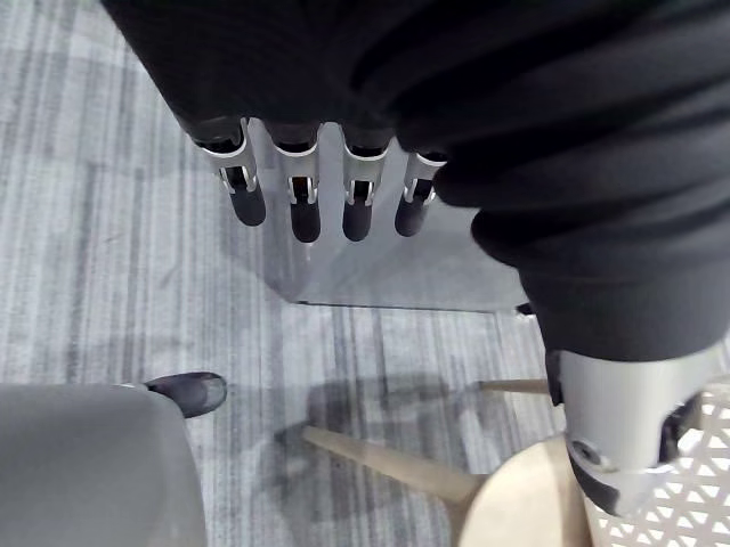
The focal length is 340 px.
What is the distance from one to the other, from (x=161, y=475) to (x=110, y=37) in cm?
79.0

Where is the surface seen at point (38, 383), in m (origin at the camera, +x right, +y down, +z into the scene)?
(-0.466, 0.137, 0.475)

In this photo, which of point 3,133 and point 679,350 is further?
point 3,133

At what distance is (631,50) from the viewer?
3.9 cm

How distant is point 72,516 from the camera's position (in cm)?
14.1

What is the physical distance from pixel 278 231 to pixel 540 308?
62.9 cm

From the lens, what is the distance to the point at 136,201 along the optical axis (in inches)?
22.72

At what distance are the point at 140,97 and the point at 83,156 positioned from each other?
0.149 meters

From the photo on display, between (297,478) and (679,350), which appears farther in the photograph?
(297,478)

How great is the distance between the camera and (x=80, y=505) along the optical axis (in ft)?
0.488

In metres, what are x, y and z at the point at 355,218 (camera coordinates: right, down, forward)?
(-0.009, -0.032, 0.166)

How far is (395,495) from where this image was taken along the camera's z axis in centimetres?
60.7

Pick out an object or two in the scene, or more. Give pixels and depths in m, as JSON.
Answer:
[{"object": "chair leg", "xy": [387, 467], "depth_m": 0.382}]

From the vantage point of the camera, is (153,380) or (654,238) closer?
(654,238)

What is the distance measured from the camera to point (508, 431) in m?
0.725

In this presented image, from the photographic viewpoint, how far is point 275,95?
0.227ft

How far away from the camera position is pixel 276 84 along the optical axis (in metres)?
0.066

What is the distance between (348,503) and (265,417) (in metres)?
0.201
